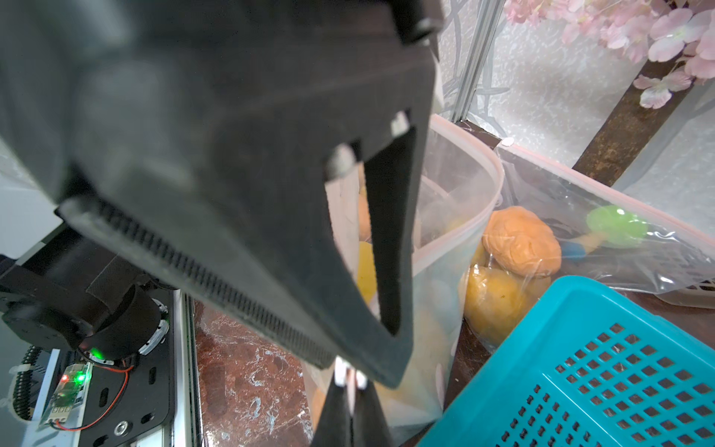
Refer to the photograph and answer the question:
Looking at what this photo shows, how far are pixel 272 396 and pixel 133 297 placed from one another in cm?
16.4

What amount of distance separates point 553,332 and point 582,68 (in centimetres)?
51.0

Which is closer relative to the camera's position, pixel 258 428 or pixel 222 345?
pixel 258 428

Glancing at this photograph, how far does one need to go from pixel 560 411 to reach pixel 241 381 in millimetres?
318

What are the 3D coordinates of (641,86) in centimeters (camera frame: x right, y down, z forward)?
(33.0, -14.6, 28.2)

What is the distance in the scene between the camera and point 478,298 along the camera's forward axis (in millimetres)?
269

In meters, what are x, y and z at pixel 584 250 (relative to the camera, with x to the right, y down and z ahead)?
(0.238, 0.023, 0.253)

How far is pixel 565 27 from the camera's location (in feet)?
1.005

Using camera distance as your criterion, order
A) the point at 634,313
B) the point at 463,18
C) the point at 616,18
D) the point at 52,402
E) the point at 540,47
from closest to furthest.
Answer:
1. the point at 634,313
2. the point at 52,402
3. the point at 616,18
4. the point at 540,47
5. the point at 463,18

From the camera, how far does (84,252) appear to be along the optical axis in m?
0.192

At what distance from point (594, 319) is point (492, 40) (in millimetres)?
636

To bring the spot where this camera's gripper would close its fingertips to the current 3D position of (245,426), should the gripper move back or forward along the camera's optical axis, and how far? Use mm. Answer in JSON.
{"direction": "forward", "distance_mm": 139}

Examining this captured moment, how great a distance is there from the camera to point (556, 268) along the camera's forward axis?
243mm

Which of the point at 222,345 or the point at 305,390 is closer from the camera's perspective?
the point at 305,390

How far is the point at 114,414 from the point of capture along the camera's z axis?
231 mm

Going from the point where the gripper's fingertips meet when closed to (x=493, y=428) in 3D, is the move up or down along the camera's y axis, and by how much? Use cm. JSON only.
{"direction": "down", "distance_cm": 12.6}

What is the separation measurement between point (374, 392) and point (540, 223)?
0.275m

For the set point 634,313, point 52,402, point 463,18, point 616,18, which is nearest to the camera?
point 634,313

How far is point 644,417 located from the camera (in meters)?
0.213

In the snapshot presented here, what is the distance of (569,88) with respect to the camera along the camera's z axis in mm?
503

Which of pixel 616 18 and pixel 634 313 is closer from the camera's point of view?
pixel 634 313

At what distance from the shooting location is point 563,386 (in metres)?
0.254

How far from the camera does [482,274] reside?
27.8cm

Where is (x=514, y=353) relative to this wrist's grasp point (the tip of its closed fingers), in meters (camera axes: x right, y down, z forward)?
(0.121, 0.037, 0.089)

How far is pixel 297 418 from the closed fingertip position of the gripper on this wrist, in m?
0.193

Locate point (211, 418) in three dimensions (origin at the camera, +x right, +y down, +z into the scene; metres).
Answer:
(-0.130, 0.171, 0.238)

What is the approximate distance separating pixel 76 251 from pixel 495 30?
815 mm
